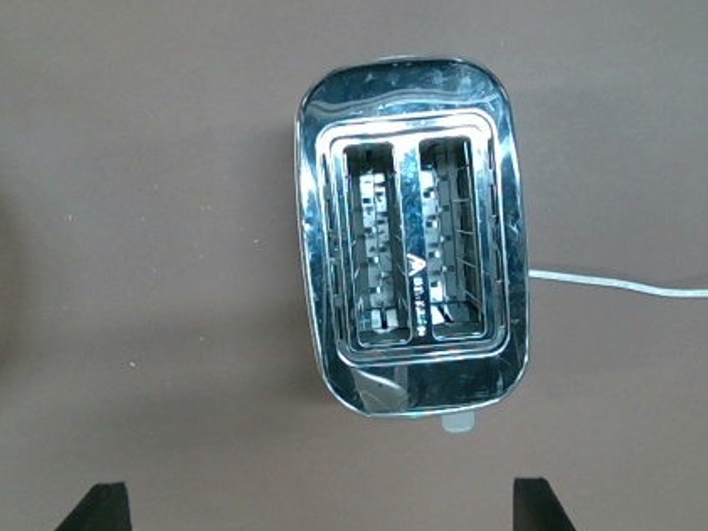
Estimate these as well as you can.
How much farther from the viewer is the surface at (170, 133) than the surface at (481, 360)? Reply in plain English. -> In this image, the surface at (170, 133) is behind the surface at (481, 360) by roughly 6.5 inches.
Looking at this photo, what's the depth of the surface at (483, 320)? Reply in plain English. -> The range from the camera to the surface at (483, 320) is 18.0 inches.
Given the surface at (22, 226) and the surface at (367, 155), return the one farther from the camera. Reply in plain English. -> Seen from the camera, of the surface at (22, 226) and the surface at (367, 155) the further one is the surface at (22, 226).
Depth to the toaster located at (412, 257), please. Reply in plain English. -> The range from the camera to the toaster located at (412, 257) is 17.7 inches.
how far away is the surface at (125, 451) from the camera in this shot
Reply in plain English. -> Seen from the camera, the surface at (125, 451) lies at a depth of 25.6 inches.
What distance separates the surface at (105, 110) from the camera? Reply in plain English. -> The depth at the surface at (105, 110) is 24.5 inches.
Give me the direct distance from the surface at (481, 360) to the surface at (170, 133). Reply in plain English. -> The 3D distance between the surface at (481, 360) and the surface at (170, 133) comes to 14.5 inches.
